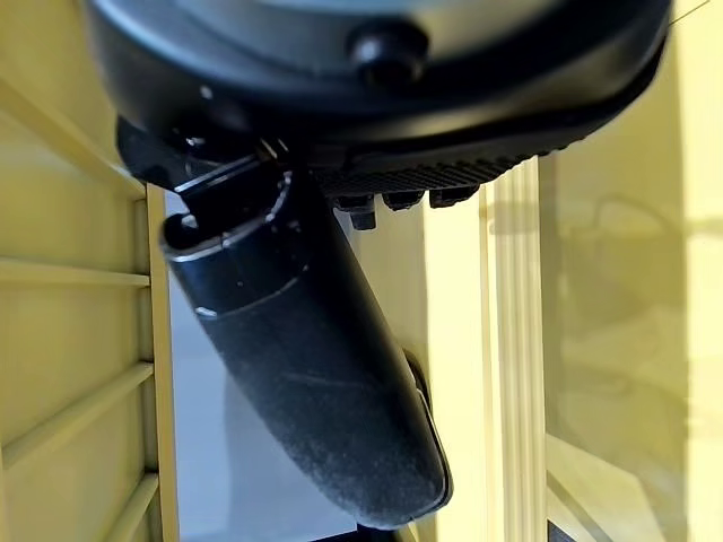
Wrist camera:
> Looking at this photo, is the spot at <383, 433> farther from the camera than the spot at <441, 453>?
No
> What depth does the camera see the spot at <398, 167> at, in cm?
6.9cm
> Is the spot at <388, 358> set back farther from the camera than the spot at <383, 86>?
Yes
> Is the spot at <348, 393> at less than 9.6cm from the camera?
Yes
> The spot at <490, 216> closer than 50cm to the lens?
Yes
> Please compute the straight-line distance between the spot at <383, 433> and the spot at <441, 453>. In cm, please.
3.1cm
> Roughly how far is the spot at <388, 358> from the spot at <348, 393> in the actual scene, in cm?
1.1cm
